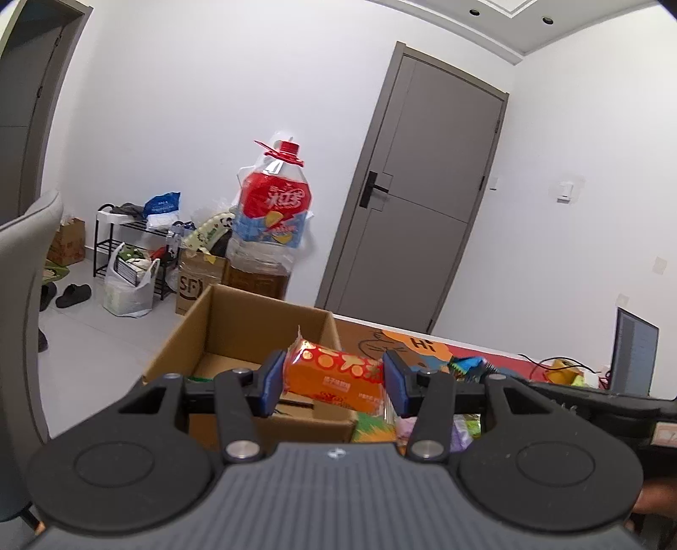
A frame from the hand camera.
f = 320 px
The distance from the camera to the big bottle near (271, 212) is 0.45 metres.
The box near (237, 322) lies at roughly 0.37 metres from the camera.
The depth of the surface at (312, 27) is 1.51 metres.
The camera sees the orange pack near (337, 372) at a depth of 0.14 metres.
From the lens, the carton near (195, 279) is about 1.65 metres away.
Measured from the camera, the farther of the surface at (528, 147) and the surface at (92, 334) is the surface at (528, 147).
